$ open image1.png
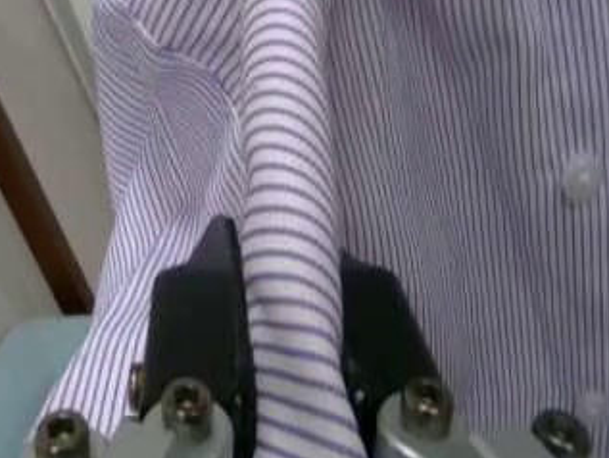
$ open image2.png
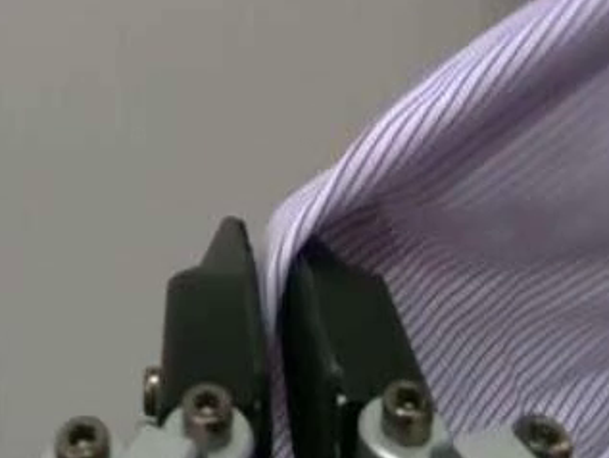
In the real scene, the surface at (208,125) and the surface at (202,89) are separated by 2.8 cm, point to point.
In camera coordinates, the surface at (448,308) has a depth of 16.1 cm.
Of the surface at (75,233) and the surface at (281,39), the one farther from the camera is the surface at (281,39).
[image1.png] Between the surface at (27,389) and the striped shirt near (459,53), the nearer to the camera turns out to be the striped shirt near (459,53).
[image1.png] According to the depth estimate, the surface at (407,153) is 20.1 cm from the camera.
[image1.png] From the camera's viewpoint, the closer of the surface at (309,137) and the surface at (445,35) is the surface at (309,137).
